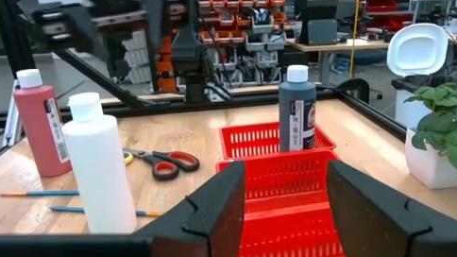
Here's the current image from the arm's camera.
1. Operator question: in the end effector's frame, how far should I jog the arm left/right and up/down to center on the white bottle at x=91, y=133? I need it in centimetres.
The alignment correction needed for the white bottle at x=91, y=133 in the gripper frame is 16.8 centimeters to the left and 5.8 centimeters down.
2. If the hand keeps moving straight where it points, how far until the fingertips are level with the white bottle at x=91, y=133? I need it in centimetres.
The approach-axis offset between the TCP and the white bottle is 16.9 centimeters.
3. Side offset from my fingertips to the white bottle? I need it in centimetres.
To be in line with the white bottle, the fingertips should slide 16.8 centimeters to the left.
